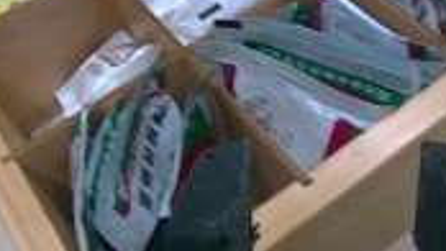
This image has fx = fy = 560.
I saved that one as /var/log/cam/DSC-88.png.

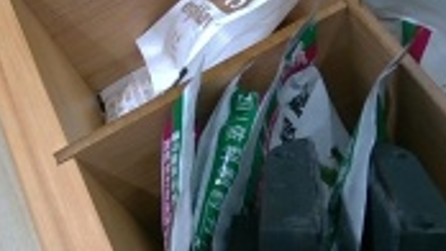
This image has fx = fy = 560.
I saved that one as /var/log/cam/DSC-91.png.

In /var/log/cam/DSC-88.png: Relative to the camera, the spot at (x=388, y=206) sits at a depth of 189 mm.
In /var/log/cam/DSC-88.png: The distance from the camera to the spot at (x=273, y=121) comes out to 205 mm.
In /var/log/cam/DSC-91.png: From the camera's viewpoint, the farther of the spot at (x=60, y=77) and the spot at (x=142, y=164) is the spot at (x=60, y=77).
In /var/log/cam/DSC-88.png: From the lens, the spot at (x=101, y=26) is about 263 mm away.
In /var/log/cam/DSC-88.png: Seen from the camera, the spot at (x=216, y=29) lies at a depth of 196 mm.
